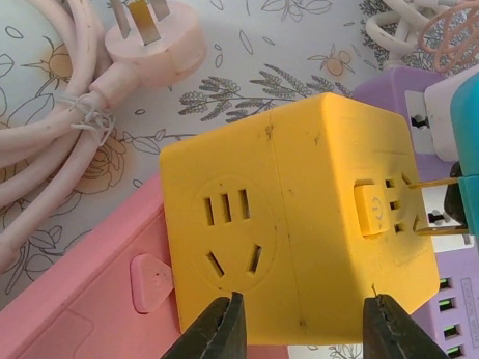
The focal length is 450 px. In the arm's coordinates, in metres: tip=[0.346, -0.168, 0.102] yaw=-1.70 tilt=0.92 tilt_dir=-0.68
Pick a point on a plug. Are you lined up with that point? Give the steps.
Plug: at (159, 55)
Going straight down, the gripper lands at: (249, 317)
Error right in the picture ≈ -0.020 m
Error up in the picture ≈ 0.088 m
Picture right, in the arm's axes = (cos(yaw), sin(yaw)) = (cos(-1.70), sin(-1.70)) = (-0.129, -0.992)
Picture up, in the arm's axes = (-sin(yaw), cos(yaw)) = (0.992, -0.129)
Move = error right · picture right + error up · picture up = -0.020 · (-0.129, -0.992) + 0.088 · (0.992, -0.129) = (0.090, 0.008) m
New position = tip + move = (0.346, -0.168) + (0.090, 0.008) = (0.436, -0.160) m
Distance to move = √(0.090² + 0.008²) = 0.090 m
Lined up (within 0.02 m)? 0.090 ≥ 0.02, so no
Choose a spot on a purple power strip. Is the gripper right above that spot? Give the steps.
Purple power strip: at (455, 318)
Going straight down, the gripper lands at: (249, 317)
Error right in the picture ≈ 0.132 m
Error up in the picture ≈ -0.004 m
Picture right, in the arm's axes = (cos(yaw), sin(yaw)) = (cos(-1.70), sin(-1.70)) = (-0.129, -0.992)
Picture up, in the arm's axes = (-sin(yaw), cos(yaw)) = (0.992, -0.129)
Move = error right · picture right + error up · picture up = 0.132 · (-0.129, -0.992) + (-0.004) · (0.992, -0.129) = (-0.021, -0.130) m
New position = tip + move = (0.346, -0.168) + (-0.021, -0.130) = (0.325, -0.298) m
Distance to move = √((-0.021)² + (-0.130)²) = 0.132 m
Lined up (within 0.02 m)? 0.132 ≥ 0.02, so no
